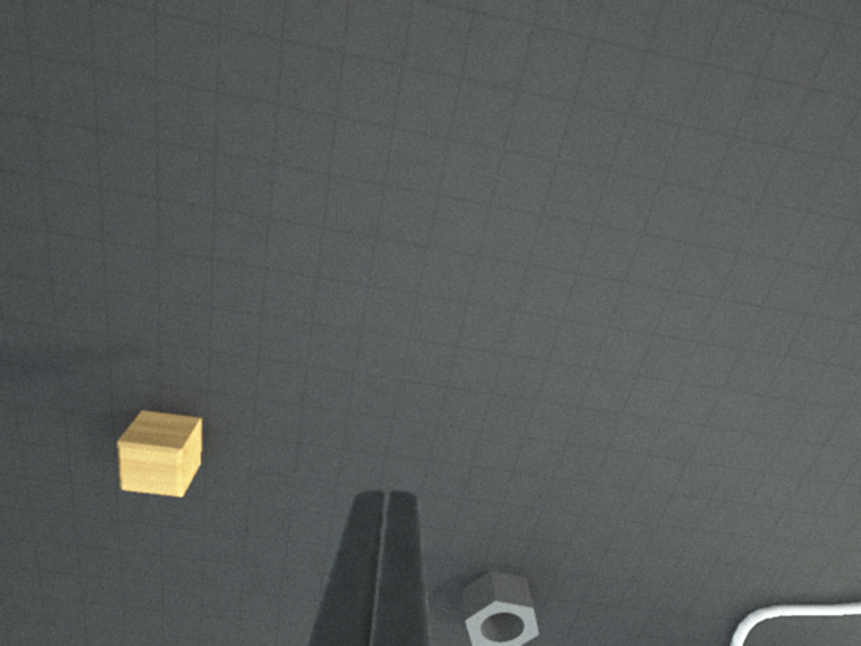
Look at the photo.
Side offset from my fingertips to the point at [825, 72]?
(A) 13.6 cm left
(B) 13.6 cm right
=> (B)
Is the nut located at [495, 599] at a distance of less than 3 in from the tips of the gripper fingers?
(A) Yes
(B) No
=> (B)
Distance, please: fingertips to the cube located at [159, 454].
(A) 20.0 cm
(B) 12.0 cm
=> (B)
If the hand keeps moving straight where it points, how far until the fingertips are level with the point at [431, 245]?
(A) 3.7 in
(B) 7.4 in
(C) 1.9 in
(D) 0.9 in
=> (A)
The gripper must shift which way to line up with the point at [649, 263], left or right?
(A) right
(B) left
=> (A)
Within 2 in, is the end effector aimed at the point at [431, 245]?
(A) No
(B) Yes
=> (B)
